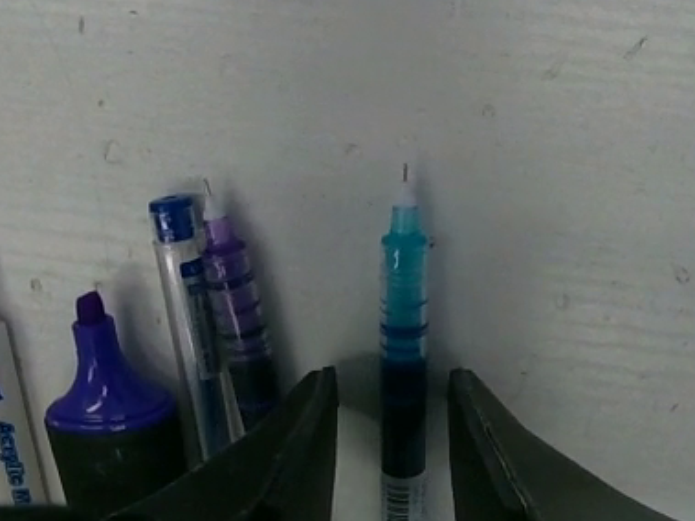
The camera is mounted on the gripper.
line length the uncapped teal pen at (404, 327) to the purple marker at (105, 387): 6.1 cm
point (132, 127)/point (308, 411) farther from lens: point (132, 127)
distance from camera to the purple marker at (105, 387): 14.8 cm
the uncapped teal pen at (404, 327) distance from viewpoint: 14.1 cm
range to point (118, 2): 13.6 cm
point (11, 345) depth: 16.1 cm
